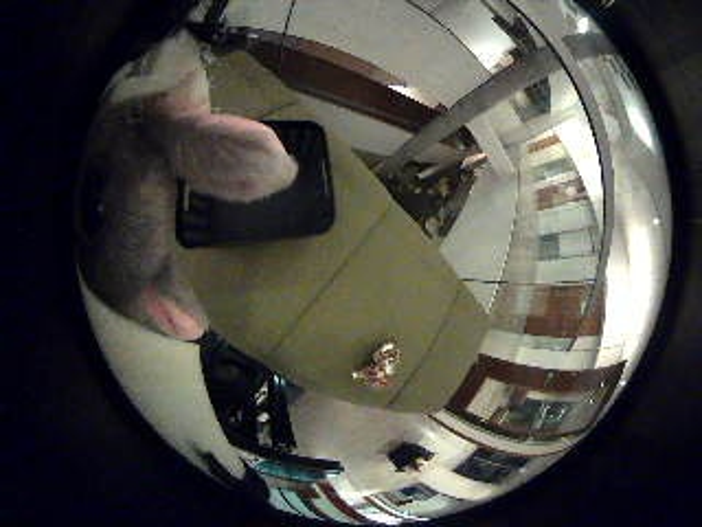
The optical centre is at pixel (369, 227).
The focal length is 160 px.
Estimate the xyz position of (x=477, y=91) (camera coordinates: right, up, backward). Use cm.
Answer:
(248.6, 315.7, -275.6)

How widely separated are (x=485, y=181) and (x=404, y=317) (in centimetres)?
555.5

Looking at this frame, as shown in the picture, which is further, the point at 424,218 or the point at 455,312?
the point at 424,218

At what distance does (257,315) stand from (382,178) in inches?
194.53

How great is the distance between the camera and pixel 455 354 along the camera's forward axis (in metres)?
0.69

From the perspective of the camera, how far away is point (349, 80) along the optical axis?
3.27 metres

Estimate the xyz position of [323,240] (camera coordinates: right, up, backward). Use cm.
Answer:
(-14.9, -5.0, -49.1)

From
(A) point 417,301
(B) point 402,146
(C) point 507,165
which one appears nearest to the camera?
(A) point 417,301

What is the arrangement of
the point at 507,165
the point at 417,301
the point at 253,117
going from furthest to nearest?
the point at 507,165, the point at 417,301, the point at 253,117

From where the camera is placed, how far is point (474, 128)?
360.7 cm

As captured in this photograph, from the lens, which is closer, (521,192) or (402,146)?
(521,192)

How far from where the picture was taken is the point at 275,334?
0.37 m

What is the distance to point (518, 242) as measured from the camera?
2.21m

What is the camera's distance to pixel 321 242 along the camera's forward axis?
0.49 m

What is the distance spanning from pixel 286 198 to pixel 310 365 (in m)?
0.53

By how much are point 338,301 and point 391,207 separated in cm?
38.9

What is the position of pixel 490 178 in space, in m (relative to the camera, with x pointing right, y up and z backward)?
(3.698, 1.418, -4.386)

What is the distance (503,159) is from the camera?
361.8cm

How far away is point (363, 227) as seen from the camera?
1.849 ft

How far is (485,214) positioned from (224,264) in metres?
4.42

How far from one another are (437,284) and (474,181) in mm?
5745

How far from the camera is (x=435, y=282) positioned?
0.69 m

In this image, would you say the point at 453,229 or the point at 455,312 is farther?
the point at 453,229
